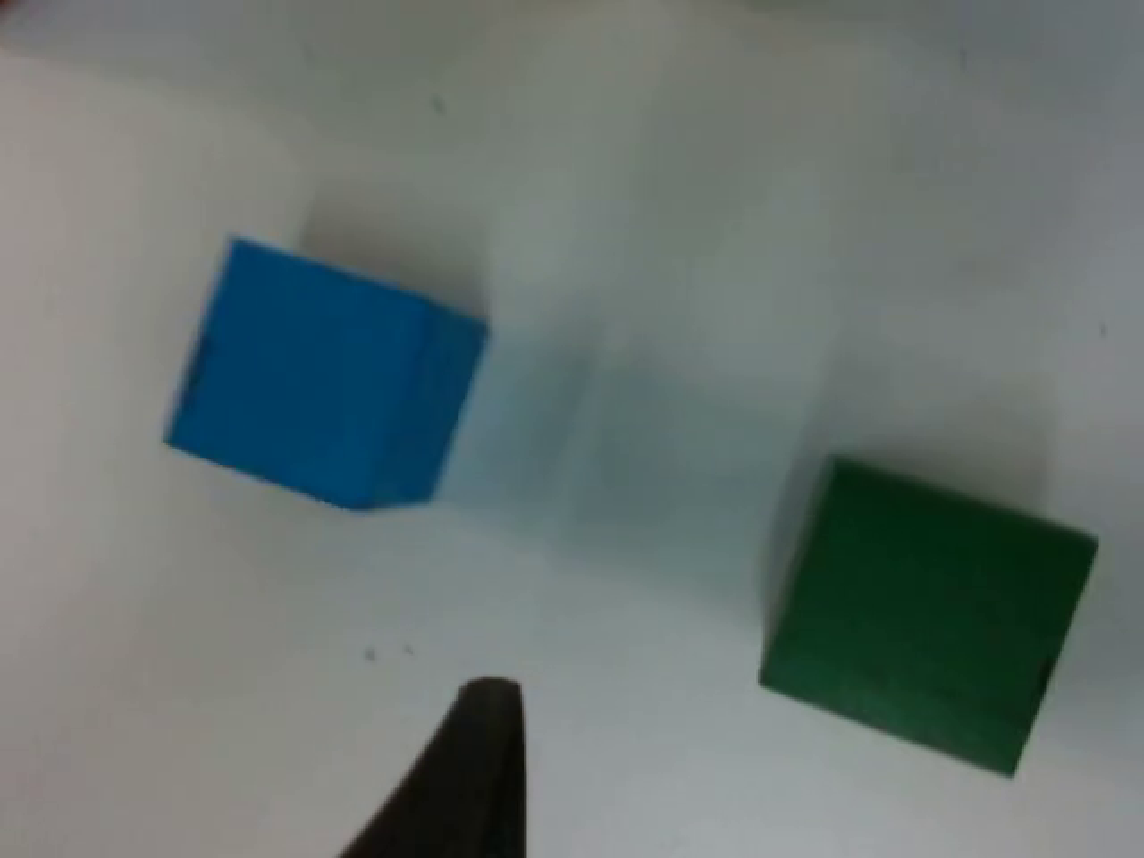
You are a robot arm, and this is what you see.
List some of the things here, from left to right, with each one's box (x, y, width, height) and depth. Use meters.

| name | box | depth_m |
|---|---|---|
| blue cube | [166, 240, 322, 269] | 0.230 |
| green cube | [761, 459, 335, 317] | 0.205 |

